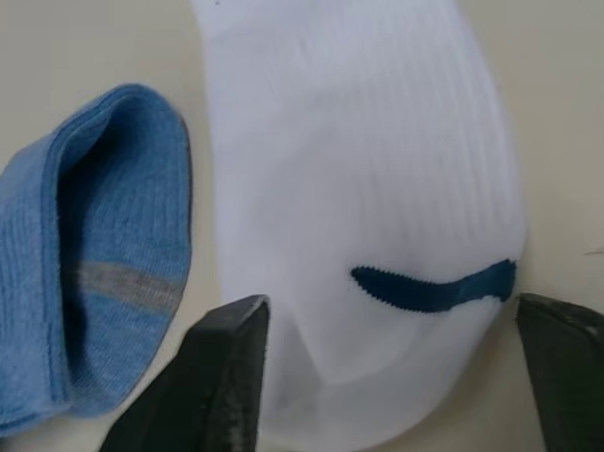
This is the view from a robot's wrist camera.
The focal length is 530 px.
<question>What's the range from the camera to the surface at 547,410, in cm? Answer in a sentence.</question>
<answer>The depth is 7.7 centimeters.</answer>
<question>How big is the depth gap between the surface at 348,73 and the surface at 595,296, in cm? Answer in a sentence.</question>
<answer>The surface at 348,73 sits 4.6 centimeters further back.</answer>
<question>How far away from the viewer does the surface at 56,226 sit, in cm? Tell me briefly.</question>
<answer>14.9 centimeters, roughly.</answer>
<question>Which sits further from the lens, the surface at 11,374 or the surface at 287,394? Tell me briefly.</question>
<answer>the surface at 11,374</answer>
<question>What is the distance between the camera and the surface at 86,199, in cm? Answer in a sentence.</question>
<answer>Its depth is about 16.2 centimeters.</answer>
<question>Not the pixel distance, the real one: how far is the surface at 56,226 from the surface at 287,394, in cm? Answer in a sentence.</question>
<answer>That's roughly 8.2 centimeters.</answer>
